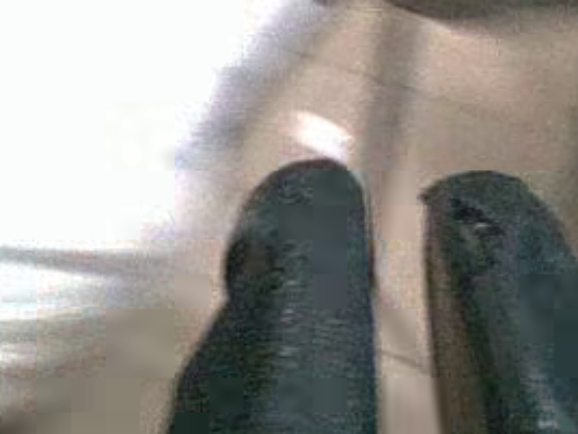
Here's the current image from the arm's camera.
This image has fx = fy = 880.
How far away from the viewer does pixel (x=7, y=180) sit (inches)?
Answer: Maybe 11.6 inches.
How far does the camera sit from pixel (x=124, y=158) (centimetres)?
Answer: Somewhere near 30.9 centimetres.
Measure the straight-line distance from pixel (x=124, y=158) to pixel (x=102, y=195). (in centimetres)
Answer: Best guess: 2.0 centimetres.
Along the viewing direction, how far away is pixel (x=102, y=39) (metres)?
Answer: 0.359 metres from the camera.
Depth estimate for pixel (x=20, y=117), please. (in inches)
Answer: Roughly 12.5 inches.
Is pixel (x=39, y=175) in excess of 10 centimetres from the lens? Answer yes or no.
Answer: yes
